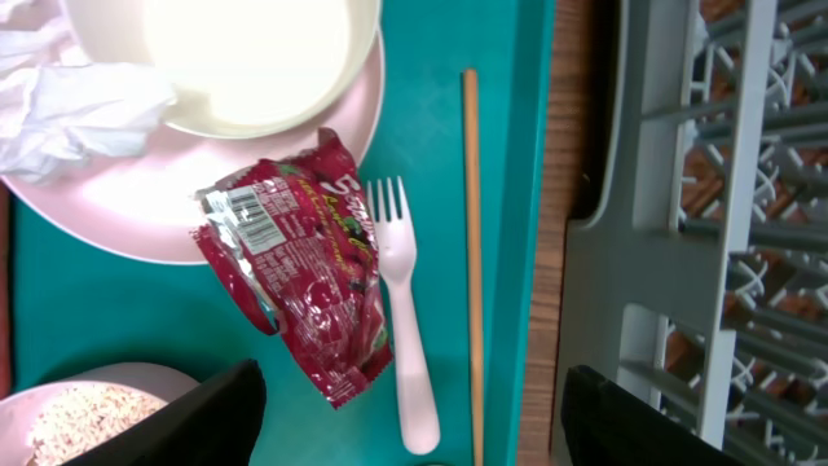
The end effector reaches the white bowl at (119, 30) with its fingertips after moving 12.6 cm to the left, 7.2 cm up and 12.7 cm forward.
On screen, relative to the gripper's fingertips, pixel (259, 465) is lower.
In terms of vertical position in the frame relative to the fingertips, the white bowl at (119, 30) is further up.
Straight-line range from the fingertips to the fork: 13.5 cm.
